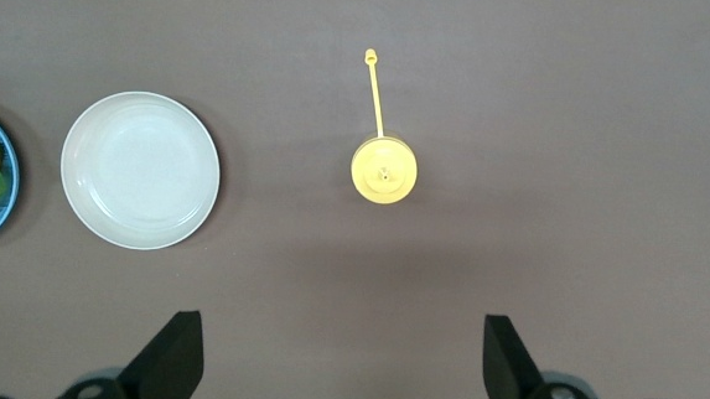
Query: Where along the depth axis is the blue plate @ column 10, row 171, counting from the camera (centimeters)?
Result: ~60.3cm
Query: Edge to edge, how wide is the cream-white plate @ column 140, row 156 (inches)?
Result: ~7.7in
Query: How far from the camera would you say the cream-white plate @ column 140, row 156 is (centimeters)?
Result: ~60.8cm
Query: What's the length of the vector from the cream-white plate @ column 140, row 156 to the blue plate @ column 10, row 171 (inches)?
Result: ~6.5in
